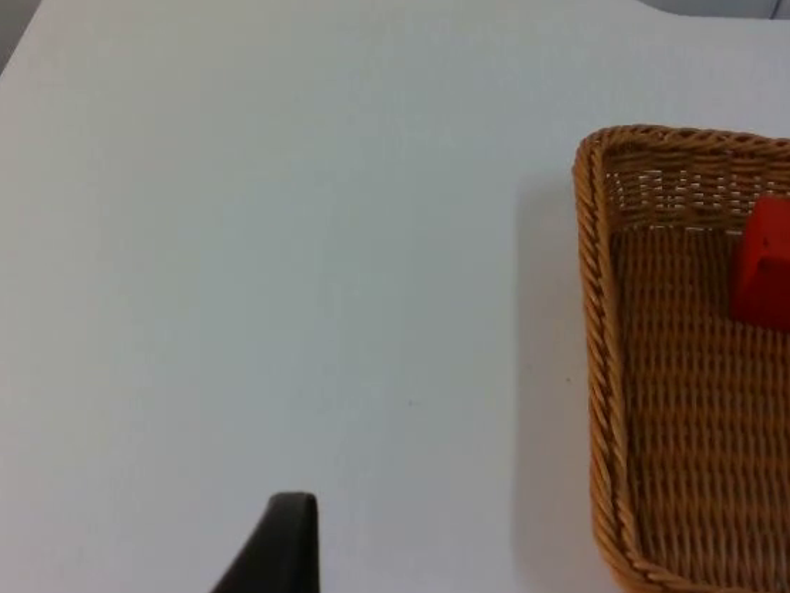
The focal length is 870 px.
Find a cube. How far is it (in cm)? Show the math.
Location: (766, 265)
Edges: (760, 198), (760, 326)
Apparent size = 326 - 198 = 128 px
Physical size ≈ 6.9 cm
Depth = focal length × physical size / apparent size = 870 × 6.9 / 128 = 46.9 cm
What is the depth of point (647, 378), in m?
0.463
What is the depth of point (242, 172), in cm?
59.2
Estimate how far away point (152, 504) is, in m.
0.432
